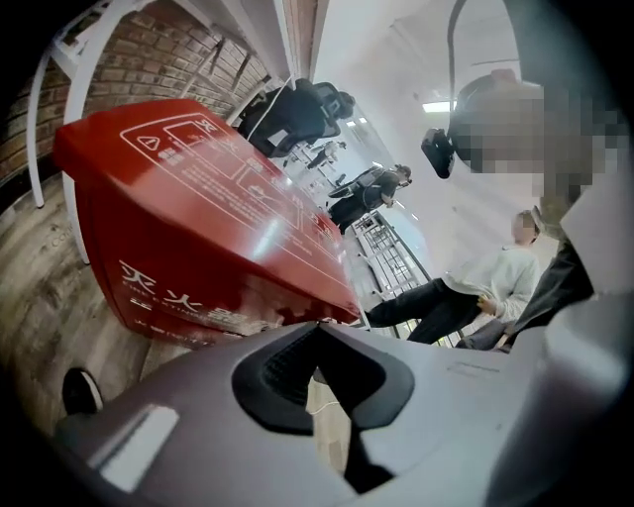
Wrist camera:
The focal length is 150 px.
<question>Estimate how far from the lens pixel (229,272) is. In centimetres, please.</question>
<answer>9.7</answer>
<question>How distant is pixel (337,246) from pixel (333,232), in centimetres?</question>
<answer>3.7</answer>
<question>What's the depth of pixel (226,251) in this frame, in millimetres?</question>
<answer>88</answer>
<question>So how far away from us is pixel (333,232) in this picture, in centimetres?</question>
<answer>27.9</answer>
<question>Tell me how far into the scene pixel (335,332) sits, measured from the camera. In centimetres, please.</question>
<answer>9.2</answer>
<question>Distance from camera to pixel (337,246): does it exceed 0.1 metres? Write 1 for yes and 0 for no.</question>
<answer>1</answer>
